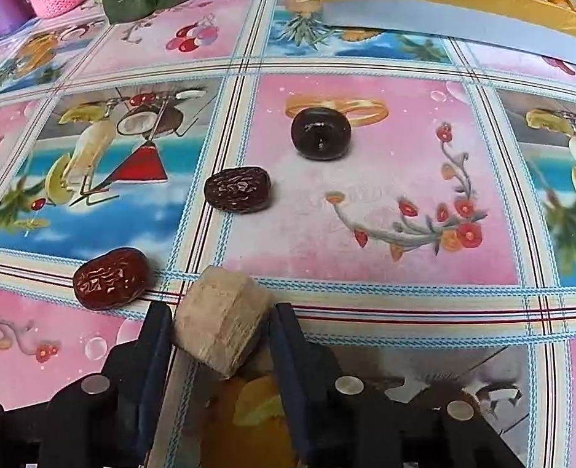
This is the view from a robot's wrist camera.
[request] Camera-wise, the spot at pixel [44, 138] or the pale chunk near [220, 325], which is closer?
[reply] Going with the pale chunk near [220, 325].
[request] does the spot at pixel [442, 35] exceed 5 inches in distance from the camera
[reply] yes
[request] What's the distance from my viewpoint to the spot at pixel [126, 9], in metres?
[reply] 0.280 metres or so.
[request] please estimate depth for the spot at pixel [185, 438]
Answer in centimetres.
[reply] 11.0 centimetres from the camera.
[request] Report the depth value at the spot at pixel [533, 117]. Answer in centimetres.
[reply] About 18.2 centimetres from the camera.
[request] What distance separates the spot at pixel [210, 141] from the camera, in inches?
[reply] About 7.3 inches.
